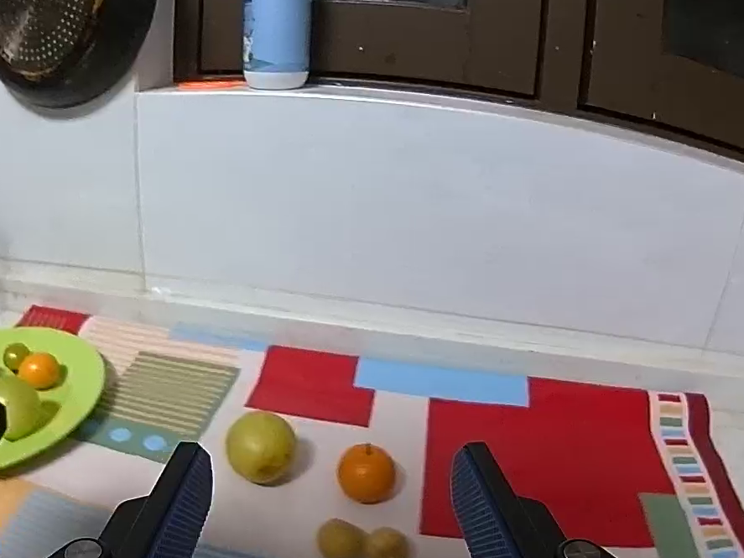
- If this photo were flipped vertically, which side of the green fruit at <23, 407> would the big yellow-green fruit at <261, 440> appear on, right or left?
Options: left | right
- right
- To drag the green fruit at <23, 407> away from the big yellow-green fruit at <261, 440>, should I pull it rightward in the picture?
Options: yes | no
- no
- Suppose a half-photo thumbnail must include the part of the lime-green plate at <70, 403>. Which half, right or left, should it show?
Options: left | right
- left
